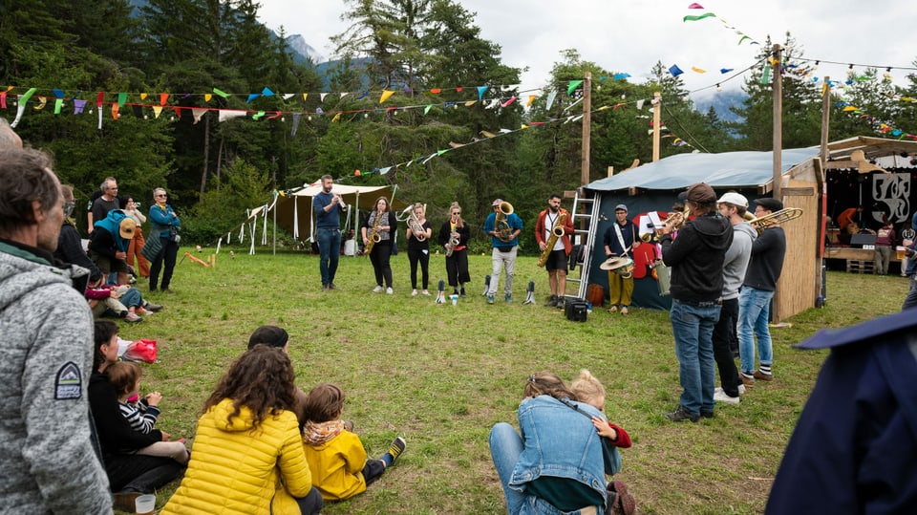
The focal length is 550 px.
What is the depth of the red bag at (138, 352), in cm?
506.6
